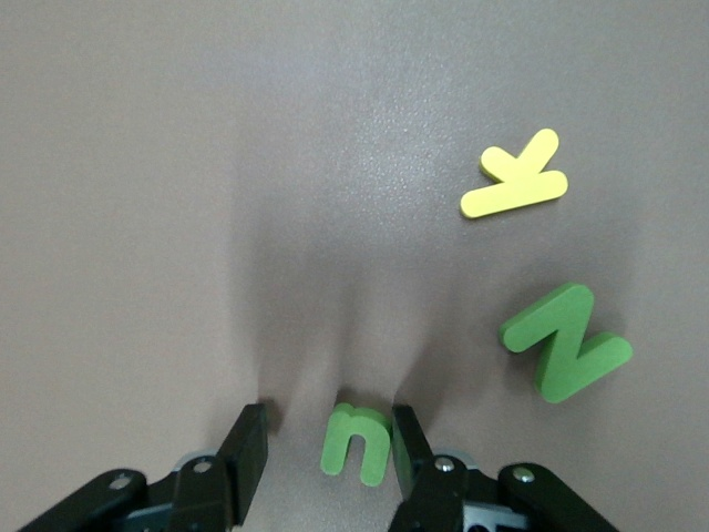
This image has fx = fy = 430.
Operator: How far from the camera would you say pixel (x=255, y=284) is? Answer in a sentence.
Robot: The distance between the lens and pixel (x=255, y=284) is 158 millimeters.
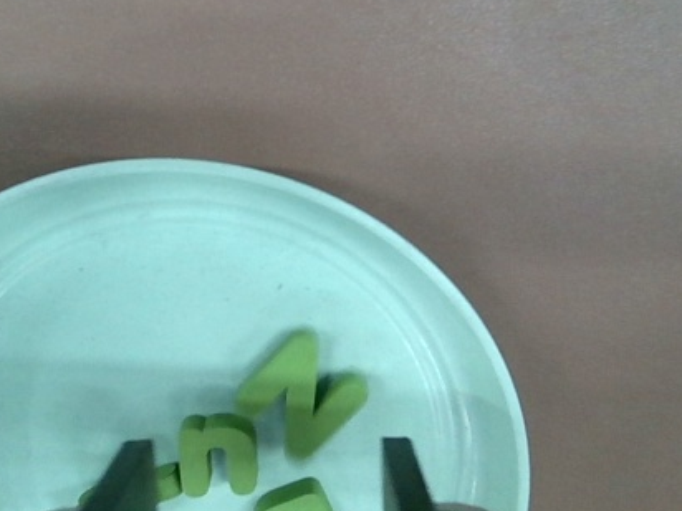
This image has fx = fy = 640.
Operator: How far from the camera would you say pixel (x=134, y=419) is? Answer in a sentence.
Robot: The distance between the lens and pixel (x=134, y=419) is 198 millimeters.
